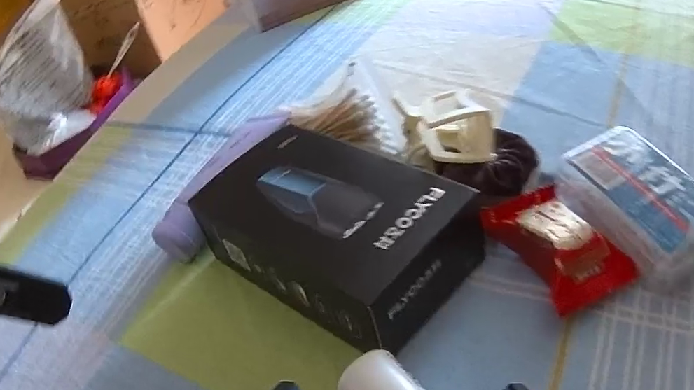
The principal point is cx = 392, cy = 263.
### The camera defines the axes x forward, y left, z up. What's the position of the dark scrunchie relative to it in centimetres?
(26.1, -5.1, 4.5)

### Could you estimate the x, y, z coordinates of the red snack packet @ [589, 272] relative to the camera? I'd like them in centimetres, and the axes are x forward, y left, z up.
(22.9, -8.7, -0.2)

